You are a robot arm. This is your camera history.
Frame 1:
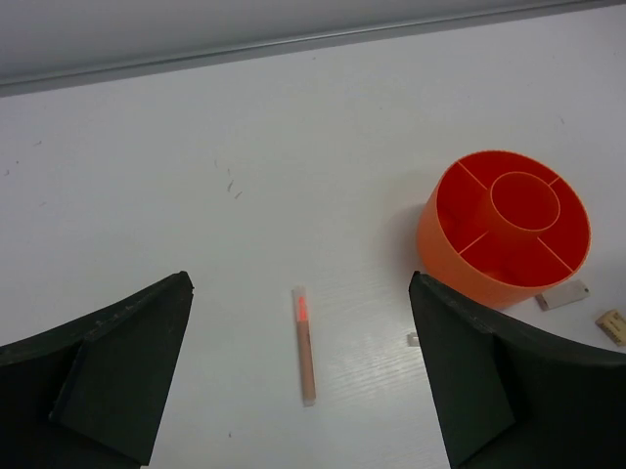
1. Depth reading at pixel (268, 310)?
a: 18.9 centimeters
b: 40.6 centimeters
b: 40.6 centimeters
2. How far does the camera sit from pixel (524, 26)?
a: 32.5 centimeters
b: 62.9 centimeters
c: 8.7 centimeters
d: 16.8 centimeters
b: 62.9 centimeters
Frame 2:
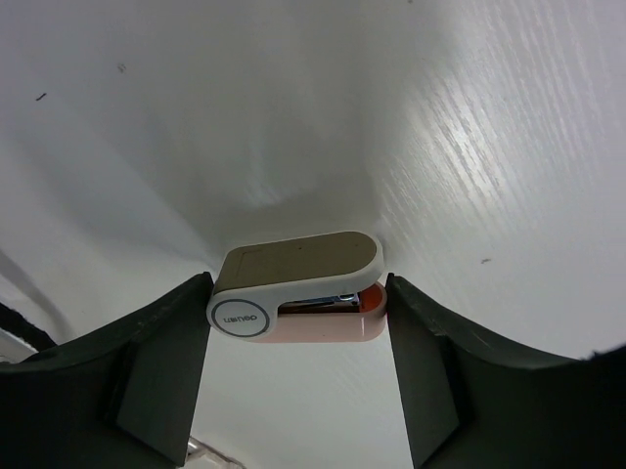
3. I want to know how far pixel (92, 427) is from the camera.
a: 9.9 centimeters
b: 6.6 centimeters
b: 6.6 centimeters
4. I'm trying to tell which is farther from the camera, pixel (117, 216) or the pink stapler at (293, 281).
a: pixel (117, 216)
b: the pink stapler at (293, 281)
a: pixel (117, 216)
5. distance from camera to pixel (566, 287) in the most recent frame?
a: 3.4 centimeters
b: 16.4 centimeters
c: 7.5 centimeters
b: 16.4 centimeters
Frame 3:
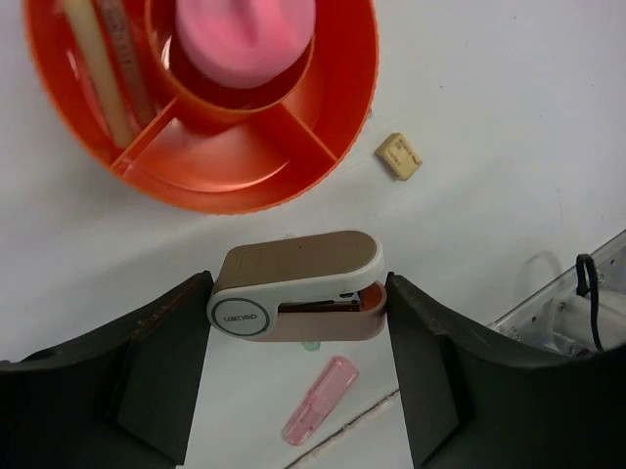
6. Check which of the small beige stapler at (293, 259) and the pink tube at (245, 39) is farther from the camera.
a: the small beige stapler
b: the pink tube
a: the small beige stapler
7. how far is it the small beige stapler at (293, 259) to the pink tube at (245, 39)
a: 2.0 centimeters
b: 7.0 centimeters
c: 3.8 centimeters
b: 7.0 centimeters
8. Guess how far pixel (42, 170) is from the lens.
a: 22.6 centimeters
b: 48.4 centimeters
a: 22.6 centimeters
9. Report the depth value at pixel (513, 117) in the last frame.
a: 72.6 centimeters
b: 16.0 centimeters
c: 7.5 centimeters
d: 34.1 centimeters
d: 34.1 centimeters
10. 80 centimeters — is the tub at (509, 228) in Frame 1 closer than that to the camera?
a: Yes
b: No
a: Yes
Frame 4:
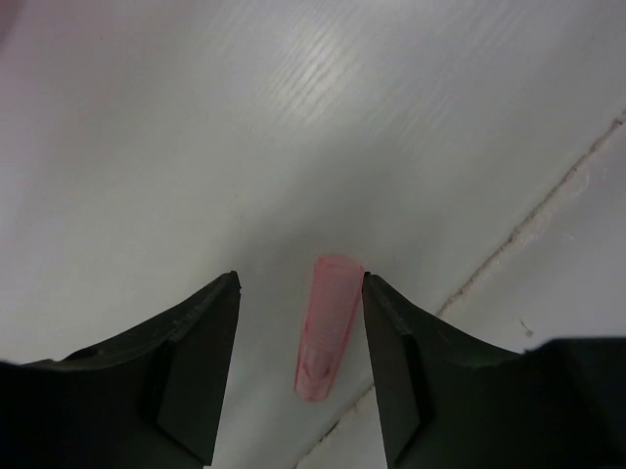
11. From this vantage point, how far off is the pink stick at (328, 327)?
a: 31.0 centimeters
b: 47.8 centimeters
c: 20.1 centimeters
c: 20.1 centimeters
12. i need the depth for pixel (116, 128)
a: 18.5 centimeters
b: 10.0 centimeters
a: 18.5 centimeters
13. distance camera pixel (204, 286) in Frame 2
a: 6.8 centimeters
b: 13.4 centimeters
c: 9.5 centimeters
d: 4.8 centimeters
b: 13.4 centimeters
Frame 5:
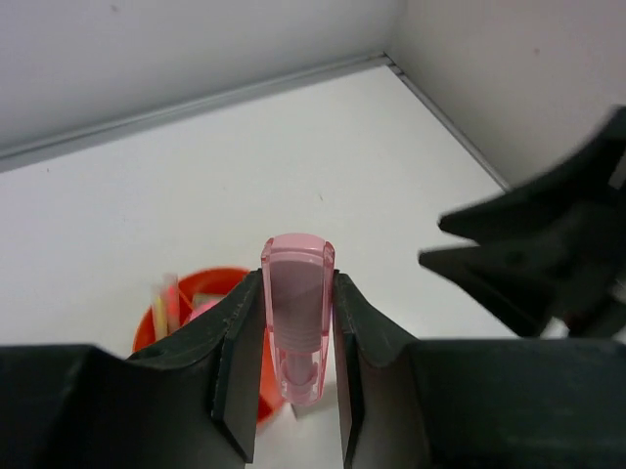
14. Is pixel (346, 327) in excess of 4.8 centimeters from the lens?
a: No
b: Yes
b: Yes
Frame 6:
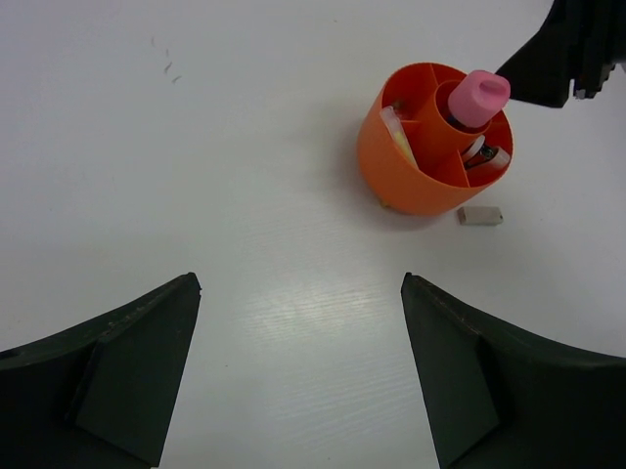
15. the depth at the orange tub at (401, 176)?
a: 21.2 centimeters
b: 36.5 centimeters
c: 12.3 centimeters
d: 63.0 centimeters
b: 36.5 centimeters
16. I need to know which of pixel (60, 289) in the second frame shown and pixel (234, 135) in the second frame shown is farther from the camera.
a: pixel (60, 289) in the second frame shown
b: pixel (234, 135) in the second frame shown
a: pixel (60, 289) in the second frame shown
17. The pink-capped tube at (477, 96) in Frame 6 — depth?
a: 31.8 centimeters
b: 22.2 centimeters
a: 31.8 centimeters
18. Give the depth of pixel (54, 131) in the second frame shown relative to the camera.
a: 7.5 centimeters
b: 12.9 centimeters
b: 12.9 centimeters
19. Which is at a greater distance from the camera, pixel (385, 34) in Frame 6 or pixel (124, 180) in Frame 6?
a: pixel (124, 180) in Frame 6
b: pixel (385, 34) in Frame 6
b: pixel (385, 34) in Frame 6
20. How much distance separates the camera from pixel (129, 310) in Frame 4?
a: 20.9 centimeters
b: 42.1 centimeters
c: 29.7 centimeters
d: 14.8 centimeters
a: 20.9 centimeters
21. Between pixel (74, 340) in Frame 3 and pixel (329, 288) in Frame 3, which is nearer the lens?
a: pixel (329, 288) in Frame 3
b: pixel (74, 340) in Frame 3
b: pixel (74, 340) in Frame 3
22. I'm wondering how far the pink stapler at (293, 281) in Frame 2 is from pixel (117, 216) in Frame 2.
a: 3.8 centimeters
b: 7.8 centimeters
b: 7.8 centimeters
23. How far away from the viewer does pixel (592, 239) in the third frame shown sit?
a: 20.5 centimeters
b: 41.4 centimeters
b: 41.4 centimeters
